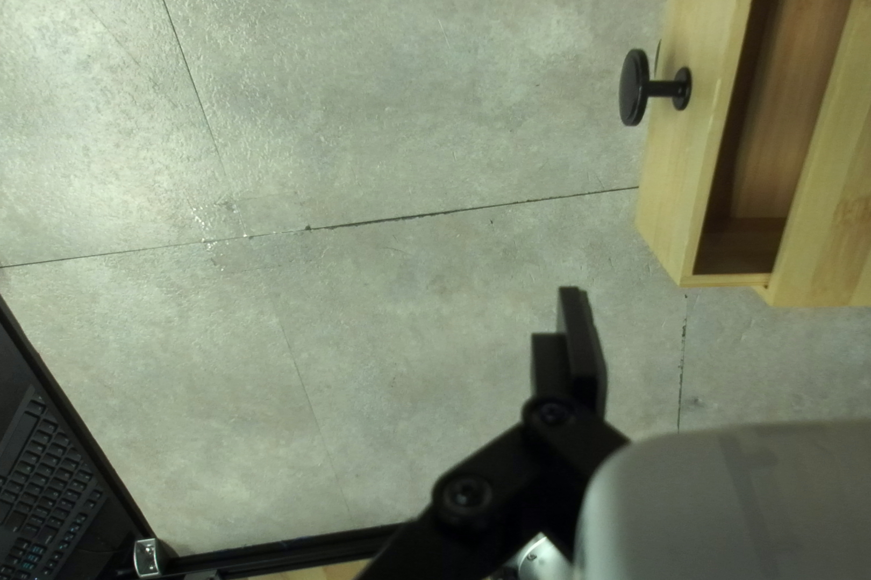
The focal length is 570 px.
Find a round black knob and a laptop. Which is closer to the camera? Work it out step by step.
Round black knob: pixel (633, 88), depth ≈ 23.4 cm
Laptop: pixel (44, 495), depth ≈ 69.1 cm
Comparison: 23.4 < 69.1
Closer to the camera: round black knob
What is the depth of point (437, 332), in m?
0.44
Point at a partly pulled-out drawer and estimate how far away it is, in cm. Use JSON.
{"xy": [662, 182], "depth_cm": 27.5}
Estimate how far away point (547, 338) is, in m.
0.14
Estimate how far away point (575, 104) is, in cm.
36.1
